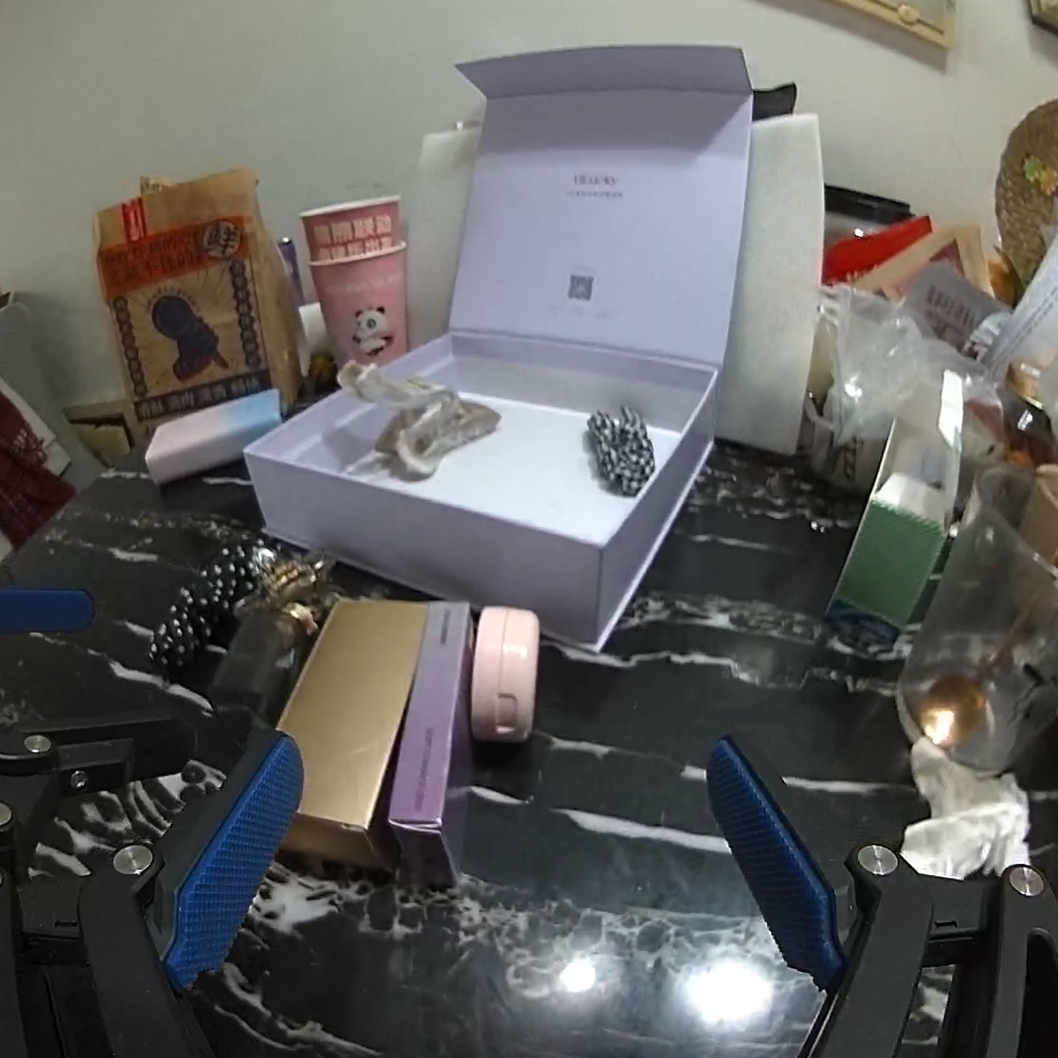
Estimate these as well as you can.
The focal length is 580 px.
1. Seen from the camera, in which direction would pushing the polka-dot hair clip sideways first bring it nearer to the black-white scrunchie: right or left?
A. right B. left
A
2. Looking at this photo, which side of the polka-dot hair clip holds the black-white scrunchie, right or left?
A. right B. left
A
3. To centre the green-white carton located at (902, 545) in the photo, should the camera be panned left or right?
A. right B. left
A
